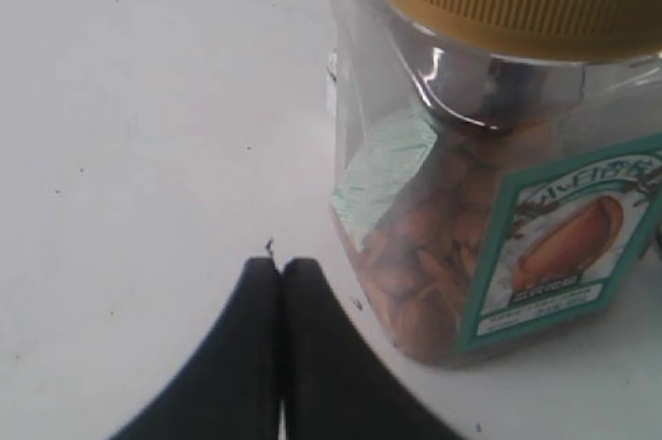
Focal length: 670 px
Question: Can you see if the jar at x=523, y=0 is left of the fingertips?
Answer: nope

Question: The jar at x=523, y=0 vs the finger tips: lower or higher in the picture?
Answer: higher

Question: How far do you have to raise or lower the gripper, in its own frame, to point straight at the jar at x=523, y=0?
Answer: up 0.047 m

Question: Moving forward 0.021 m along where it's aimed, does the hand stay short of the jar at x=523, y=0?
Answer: yep

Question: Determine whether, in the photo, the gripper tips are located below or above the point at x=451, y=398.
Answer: above

